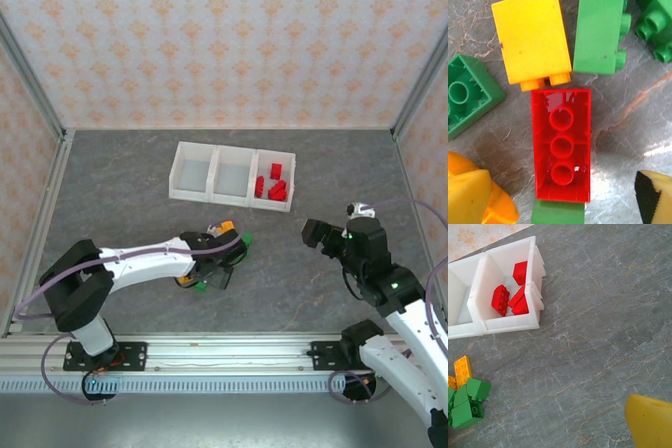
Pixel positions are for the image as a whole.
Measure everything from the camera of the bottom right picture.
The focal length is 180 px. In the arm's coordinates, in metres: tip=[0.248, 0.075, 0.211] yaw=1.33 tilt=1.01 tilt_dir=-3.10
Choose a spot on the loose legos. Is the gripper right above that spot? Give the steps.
Loose legos: at (464, 404)
Spot straight below the gripper: (591, 422)
Error right in the picture ≈ -0.201 m
Error up in the picture ≈ 0.031 m
Picture right, in the arm's axes = (cos(yaw), sin(yaw)) = (cos(1.33), sin(1.33)) = (0.238, 0.971)
Picture up, in the arm's axes = (-sin(yaw), cos(yaw)) = (-0.971, 0.238)
Move = error right * picture right + error up * picture up = -0.201 * (0.238, 0.971) + 0.031 * (-0.971, 0.238) = (-0.078, -0.188) m
Target = tip + move = (0.248, 0.075) + (-0.078, -0.188) = (0.170, -0.113) m
Length of the move = sqrt((-0.078)^2 + (-0.188)^2) = 0.204 m
Lined up (within 0.02 m)? 0.204 >= 0.02, so no
